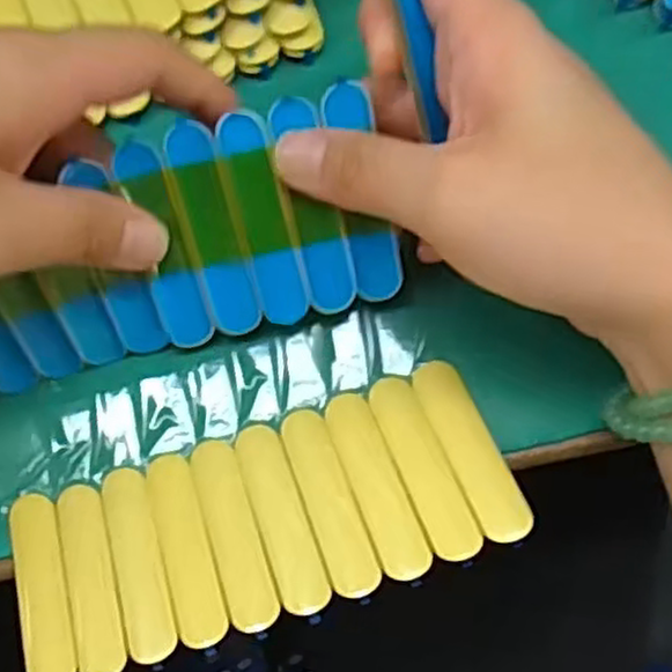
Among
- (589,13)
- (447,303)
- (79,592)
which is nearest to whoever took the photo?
(79,592)

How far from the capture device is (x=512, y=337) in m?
0.274

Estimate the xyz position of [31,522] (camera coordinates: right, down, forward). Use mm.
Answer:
(-96, 59, 254)

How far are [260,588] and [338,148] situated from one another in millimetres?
127

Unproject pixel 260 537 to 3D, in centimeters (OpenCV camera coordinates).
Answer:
(-2.3, 6.1, 24.6)

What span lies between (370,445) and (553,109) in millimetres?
106

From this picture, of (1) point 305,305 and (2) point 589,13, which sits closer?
(1) point 305,305

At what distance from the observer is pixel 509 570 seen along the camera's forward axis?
0.418 metres

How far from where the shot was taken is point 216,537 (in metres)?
0.247

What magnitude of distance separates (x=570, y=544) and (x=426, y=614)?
81mm

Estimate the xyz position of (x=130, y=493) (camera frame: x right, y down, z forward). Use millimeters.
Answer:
(-65, 50, 257)

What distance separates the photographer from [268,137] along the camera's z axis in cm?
25.4

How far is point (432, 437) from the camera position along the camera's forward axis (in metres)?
0.259

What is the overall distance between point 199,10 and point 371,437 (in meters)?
0.148

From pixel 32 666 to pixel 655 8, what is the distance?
28.8cm

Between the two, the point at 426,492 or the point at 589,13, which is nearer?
the point at 426,492

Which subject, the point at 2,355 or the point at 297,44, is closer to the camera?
the point at 2,355

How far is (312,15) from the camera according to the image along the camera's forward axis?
0.969 ft

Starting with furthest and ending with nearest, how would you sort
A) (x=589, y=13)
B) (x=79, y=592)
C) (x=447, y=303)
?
(x=589, y=13) → (x=447, y=303) → (x=79, y=592)

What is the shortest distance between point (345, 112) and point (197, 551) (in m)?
0.137

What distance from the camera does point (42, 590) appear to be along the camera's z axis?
0.241m

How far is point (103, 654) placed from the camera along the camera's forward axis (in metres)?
0.229

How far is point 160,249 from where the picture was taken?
246 millimetres
